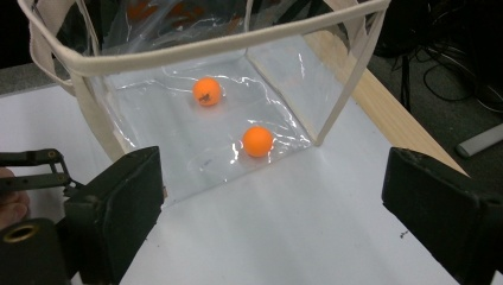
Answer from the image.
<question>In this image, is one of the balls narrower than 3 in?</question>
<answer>Yes.</answer>
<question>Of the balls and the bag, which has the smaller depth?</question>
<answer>The bag.</answer>
